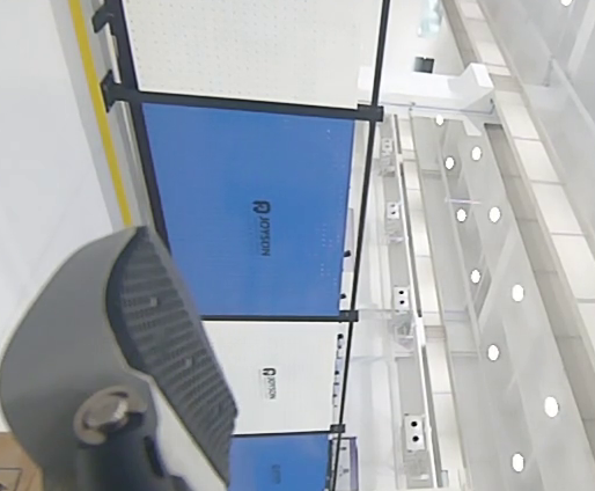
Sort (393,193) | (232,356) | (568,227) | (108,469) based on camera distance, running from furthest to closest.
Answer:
(393,193)
(568,227)
(232,356)
(108,469)

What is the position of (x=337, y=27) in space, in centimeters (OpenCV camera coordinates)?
(15.9, -91.1, 232.2)

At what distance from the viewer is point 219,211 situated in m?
2.973

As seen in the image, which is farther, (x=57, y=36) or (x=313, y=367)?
(x=313, y=367)

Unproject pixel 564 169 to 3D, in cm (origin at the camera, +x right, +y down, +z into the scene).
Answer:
(326.3, -95.6, 636.6)

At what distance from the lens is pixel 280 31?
235.6 cm

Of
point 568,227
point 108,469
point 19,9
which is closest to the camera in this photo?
point 108,469

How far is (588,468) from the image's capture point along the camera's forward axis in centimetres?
529.4

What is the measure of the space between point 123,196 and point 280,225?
744 mm

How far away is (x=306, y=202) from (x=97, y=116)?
99.2 centimetres

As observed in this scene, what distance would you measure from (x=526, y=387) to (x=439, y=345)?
1.412 meters

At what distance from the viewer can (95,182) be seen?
253.8 cm

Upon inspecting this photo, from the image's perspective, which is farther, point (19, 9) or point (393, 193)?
point (393, 193)

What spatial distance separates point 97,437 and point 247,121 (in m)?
2.621

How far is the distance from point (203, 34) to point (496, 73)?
6.124 meters

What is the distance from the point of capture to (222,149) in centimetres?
273.6

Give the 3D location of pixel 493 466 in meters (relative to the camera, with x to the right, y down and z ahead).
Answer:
(2.354, 2.736, 6.463)

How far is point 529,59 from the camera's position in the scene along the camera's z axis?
7.025 m

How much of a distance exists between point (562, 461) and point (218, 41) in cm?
550.5

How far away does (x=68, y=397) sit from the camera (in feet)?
0.298

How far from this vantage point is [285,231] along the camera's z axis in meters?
3.040

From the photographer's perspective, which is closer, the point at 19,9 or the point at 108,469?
the point at 108,469

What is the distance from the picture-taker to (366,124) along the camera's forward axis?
8.614 feet
